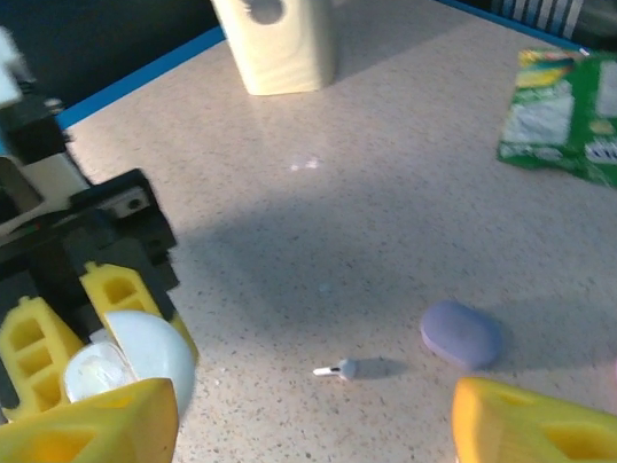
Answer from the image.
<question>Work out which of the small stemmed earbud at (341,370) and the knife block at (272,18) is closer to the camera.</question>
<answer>It looks like the small stemmed earbud is nearer.</answer>
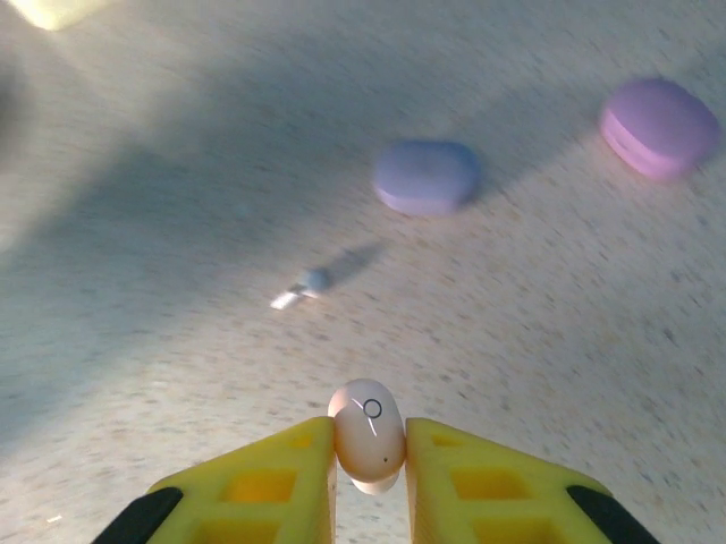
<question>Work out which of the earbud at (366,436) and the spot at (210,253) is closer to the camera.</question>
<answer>It looks like the earbud at (366,436) is nearer.</answer>
